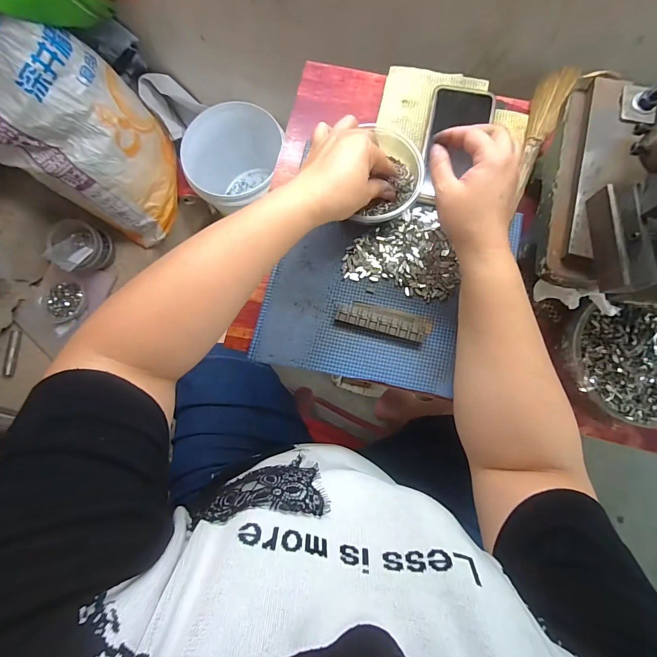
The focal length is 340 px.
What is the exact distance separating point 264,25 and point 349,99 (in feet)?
1.247

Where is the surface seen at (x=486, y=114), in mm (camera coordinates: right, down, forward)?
(197, -265, 426)

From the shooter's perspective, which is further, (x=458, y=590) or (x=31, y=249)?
(x=31, y=249)

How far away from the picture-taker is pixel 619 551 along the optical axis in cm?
25.5

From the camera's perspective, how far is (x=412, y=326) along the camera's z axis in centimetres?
37.8

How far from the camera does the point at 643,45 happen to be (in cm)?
45.6

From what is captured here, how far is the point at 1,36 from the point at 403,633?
956 millimetres

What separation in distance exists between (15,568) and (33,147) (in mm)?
844

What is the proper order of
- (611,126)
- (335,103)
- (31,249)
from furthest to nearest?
(31,249)
(335,103)
(611,126)

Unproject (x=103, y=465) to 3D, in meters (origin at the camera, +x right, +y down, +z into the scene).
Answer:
(-0.131, 0.080, 0.200)

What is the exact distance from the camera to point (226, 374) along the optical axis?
1.844 ft

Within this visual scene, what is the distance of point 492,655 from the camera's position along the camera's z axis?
18.5 cm

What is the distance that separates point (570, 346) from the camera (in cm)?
35.6

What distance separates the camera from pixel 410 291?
392 mm

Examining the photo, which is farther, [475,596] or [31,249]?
[31,249]

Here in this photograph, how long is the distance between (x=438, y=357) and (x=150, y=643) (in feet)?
1.055

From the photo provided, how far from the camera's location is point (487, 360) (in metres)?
0.312

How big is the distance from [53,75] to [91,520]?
2.678 ft

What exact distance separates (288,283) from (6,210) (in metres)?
0.870

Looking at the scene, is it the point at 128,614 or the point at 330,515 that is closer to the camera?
the point at 128,614

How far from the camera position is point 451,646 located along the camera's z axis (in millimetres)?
192

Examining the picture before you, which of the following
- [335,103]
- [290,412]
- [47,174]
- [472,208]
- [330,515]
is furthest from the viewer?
[47,174]

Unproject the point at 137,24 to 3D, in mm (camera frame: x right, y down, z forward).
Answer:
(-436, -693, 783)
